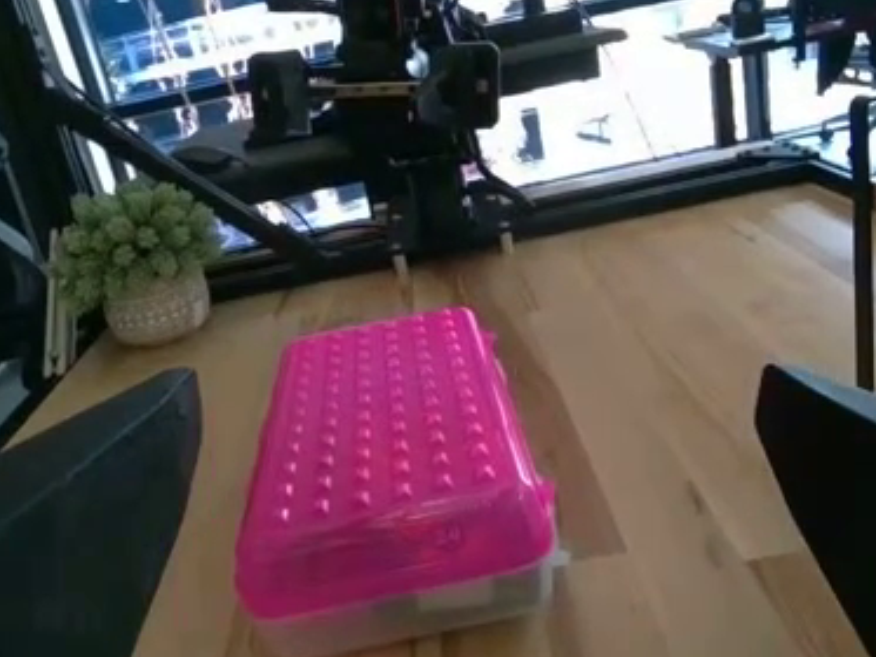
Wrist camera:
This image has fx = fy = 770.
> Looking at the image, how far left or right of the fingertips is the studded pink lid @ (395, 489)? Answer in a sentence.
The left/right displacement of the studded pink lid @ (395, 489) relative to the tool tip is 1.9cm to the left.
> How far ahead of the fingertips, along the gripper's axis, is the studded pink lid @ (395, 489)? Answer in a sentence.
In the gripper's forward direction, the gap from the tips to the studded pink lid @ (395, 489) measures 15.5cm.
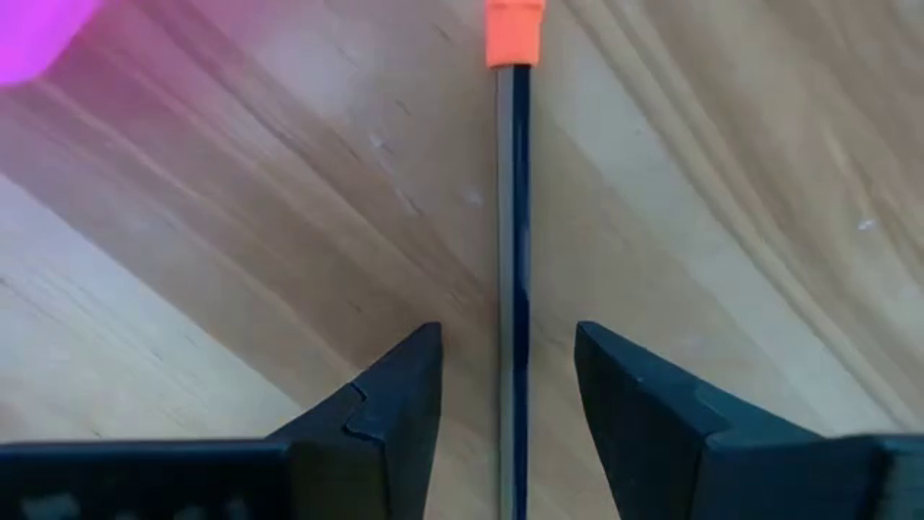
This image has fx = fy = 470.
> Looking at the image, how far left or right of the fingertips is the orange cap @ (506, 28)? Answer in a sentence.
The left/right displacement of the orange cap @ (506, 28) relative to the tool tip is 0.3cm to the left.
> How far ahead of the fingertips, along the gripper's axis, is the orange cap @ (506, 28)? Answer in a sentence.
In the gripper's forward direction, the gap from the tips to the orange cap @ (506, 28) measures 1.0cm.
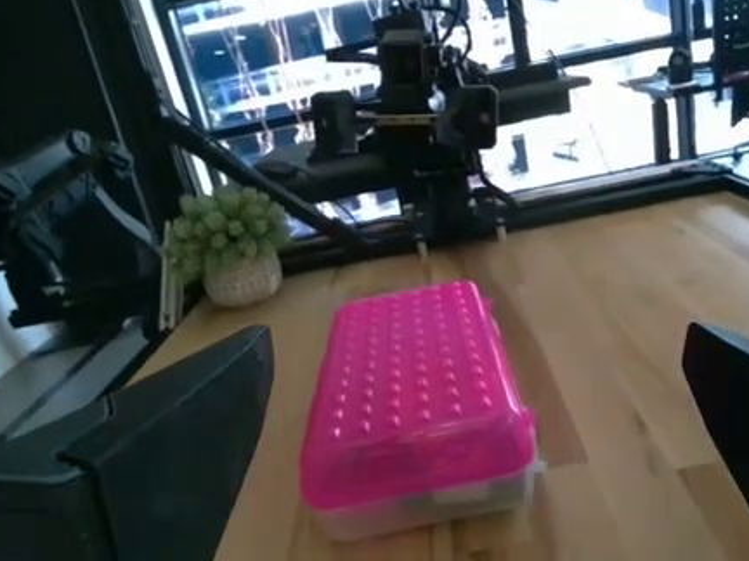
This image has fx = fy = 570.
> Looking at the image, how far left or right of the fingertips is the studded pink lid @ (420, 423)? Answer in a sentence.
The left/right displacement of the studded pink lid @ (420, 423) relative to the tool tip is 1.7cm to the left.
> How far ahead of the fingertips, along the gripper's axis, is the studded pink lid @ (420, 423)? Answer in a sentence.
In the gripper's forward direction, the gap from the tips to the studded pink lid @ (420, 423) measures 15.0cm.
